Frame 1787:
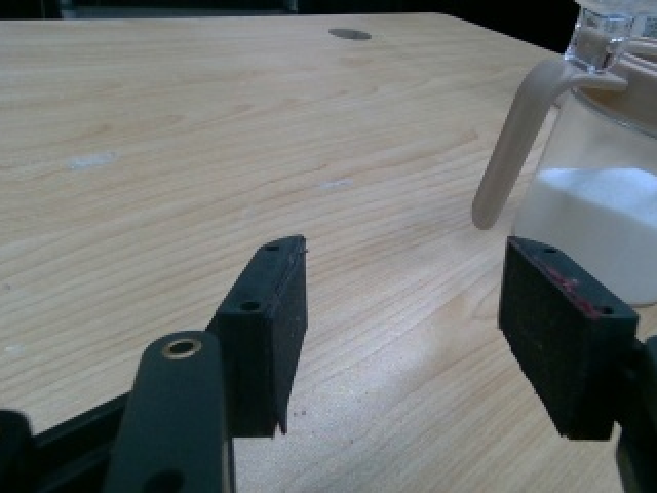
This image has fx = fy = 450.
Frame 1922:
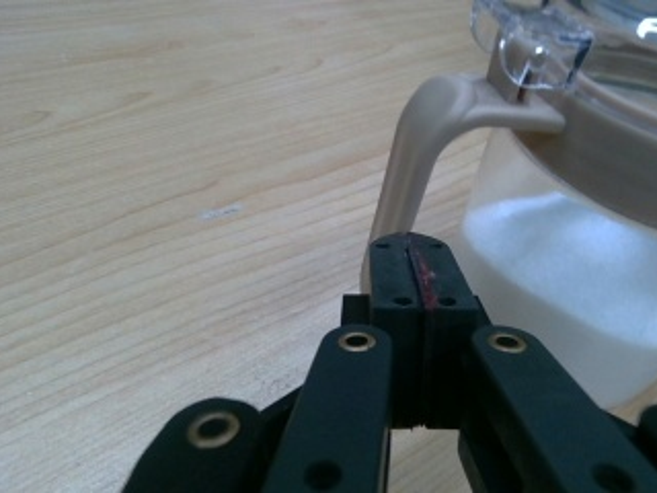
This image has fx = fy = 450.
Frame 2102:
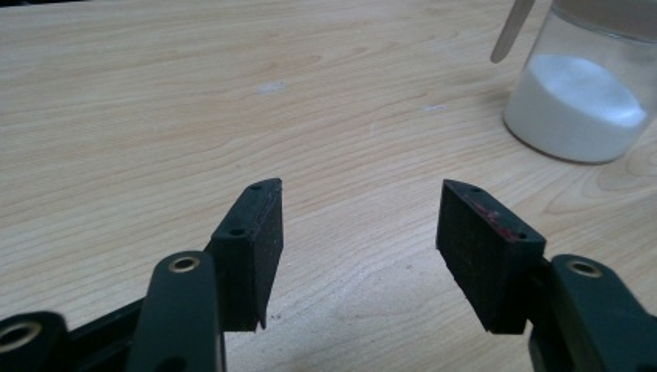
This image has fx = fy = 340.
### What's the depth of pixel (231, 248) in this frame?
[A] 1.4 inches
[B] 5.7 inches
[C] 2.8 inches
[C] 2.8 inches

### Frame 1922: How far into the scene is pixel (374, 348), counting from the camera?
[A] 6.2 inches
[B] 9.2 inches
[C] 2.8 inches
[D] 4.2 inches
[C] 2.8 inches

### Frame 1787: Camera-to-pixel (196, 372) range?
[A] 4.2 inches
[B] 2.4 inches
[B] 2.4 inches

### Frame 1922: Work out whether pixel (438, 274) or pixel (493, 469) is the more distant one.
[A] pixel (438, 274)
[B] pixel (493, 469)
[A] pixel (438, 274)

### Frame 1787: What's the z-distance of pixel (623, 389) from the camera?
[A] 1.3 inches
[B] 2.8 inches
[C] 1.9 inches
[B] 2.8 inches

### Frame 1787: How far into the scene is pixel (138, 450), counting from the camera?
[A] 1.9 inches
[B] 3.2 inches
[A] 1.9 inches

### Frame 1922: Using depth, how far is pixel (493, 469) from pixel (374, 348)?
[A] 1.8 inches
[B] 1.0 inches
[B] 1.0 inches

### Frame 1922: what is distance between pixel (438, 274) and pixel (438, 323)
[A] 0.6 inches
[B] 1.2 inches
[A] 0.6 inches

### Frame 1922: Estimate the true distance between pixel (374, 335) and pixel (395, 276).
0.8 inches

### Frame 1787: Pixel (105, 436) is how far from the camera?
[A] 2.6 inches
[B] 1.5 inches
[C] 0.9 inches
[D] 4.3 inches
[A] 2.6 inches

